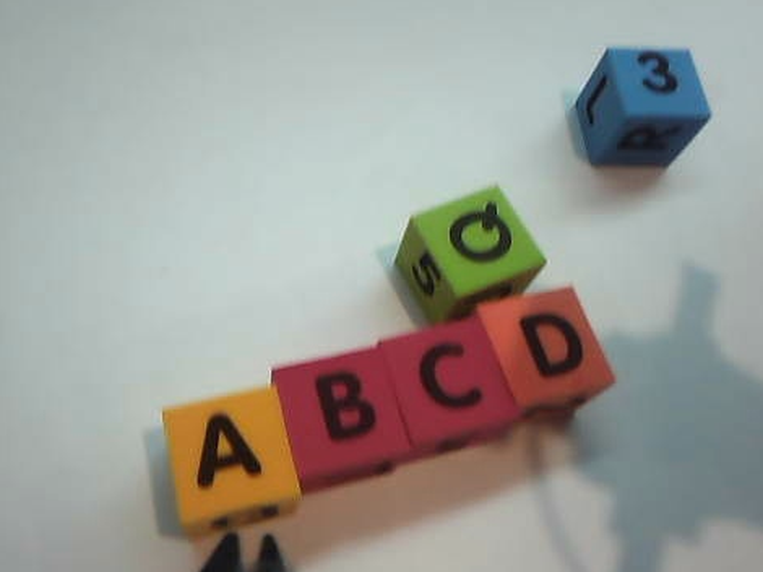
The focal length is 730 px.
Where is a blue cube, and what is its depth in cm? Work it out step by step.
Pixel: (642, 104)
Edge pixels: (577, 106), (708, 106)
Span in pixels = 708 - 577 = 131 px
Real span ~ 7.5 cm
Depth = focal length * real span / span in pixels = 730 * 7.5 / 131 = 41.8 cm
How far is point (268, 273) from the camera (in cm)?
40.5
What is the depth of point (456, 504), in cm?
35.6
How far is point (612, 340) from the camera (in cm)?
40.3
